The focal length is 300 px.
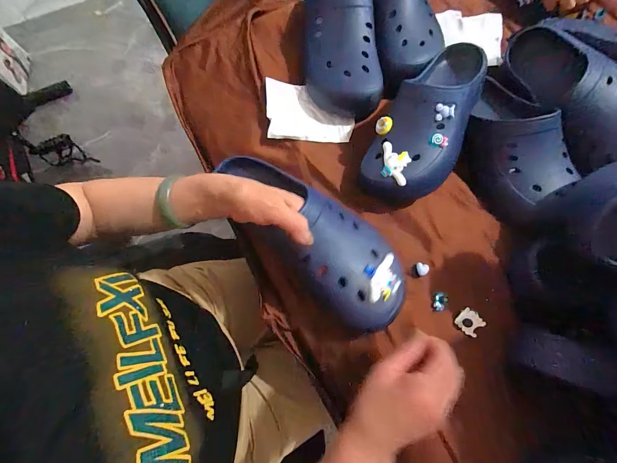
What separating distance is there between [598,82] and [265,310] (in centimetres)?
54.6

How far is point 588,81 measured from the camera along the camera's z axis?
0.413 metres

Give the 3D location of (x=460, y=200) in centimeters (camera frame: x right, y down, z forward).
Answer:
(22.8, -4.7, 45.3)

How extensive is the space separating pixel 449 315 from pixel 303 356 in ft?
0.657

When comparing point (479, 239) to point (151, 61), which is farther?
point (151, 61)

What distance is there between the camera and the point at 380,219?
0.439 meters

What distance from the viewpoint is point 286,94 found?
0.499 m

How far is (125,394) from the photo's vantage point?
230 millimetres

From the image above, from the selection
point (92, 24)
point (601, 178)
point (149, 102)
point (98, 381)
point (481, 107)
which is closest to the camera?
point (98, 381)

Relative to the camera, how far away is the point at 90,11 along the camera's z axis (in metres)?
1.378

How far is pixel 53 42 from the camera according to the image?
1.295 meters

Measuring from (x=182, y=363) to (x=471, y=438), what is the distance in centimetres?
35.6

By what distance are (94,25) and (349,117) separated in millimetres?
1553

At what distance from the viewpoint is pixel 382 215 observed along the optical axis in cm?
44.3

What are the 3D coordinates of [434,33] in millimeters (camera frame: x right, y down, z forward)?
(206, -323, 493)

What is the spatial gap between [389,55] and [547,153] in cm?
26.9

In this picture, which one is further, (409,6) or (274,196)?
(409,6)

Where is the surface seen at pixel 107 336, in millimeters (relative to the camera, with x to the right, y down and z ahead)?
(-161, 83, 241)

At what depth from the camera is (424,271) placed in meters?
0.406

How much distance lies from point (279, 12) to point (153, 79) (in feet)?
3.164

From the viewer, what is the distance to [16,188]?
0.977ft

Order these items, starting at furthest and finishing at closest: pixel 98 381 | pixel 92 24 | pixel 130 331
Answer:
pixel 92 24 → pixel 130 331 → pixel 98 381

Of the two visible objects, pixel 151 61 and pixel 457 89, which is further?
pixel 151 61
